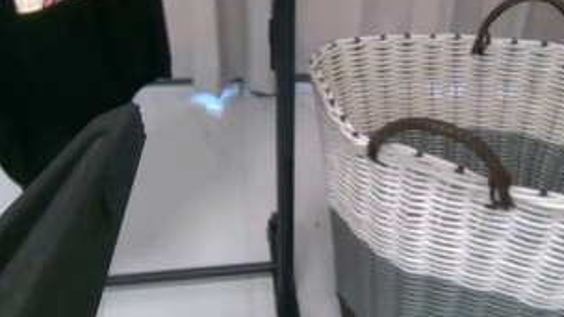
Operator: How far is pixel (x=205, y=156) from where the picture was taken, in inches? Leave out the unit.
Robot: 53.0
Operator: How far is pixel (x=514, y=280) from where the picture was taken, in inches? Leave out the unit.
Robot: 24.0
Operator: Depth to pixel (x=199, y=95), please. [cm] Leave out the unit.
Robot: 154.3
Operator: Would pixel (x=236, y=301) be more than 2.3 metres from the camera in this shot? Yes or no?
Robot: No
